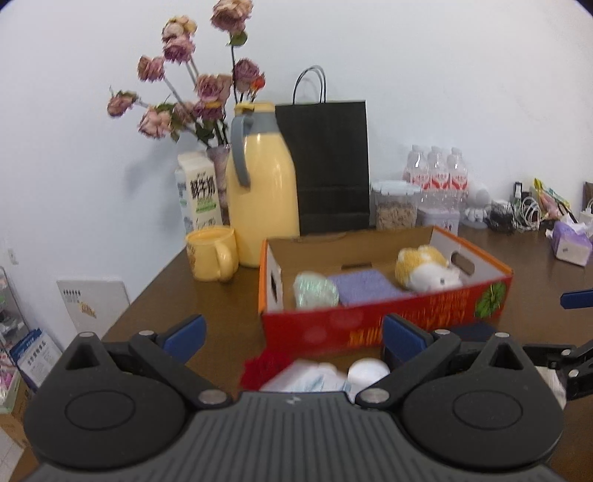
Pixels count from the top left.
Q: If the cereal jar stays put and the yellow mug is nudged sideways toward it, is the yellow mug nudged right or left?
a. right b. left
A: a
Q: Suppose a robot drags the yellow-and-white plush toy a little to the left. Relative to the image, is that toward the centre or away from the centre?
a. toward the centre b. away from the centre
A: a
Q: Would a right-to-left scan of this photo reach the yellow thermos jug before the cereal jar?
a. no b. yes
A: a
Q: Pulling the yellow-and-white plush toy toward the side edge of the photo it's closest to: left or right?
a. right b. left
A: a
